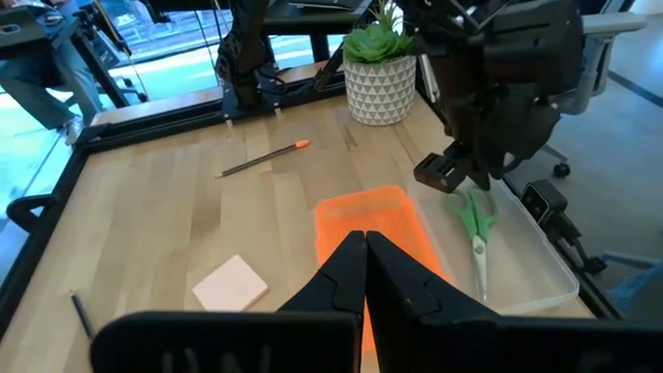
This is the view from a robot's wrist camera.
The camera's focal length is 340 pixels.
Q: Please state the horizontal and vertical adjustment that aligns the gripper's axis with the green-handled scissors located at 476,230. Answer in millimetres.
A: right 179 millimetres and down 150 millimetres
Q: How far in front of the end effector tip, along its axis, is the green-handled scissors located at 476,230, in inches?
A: 12.2 inches
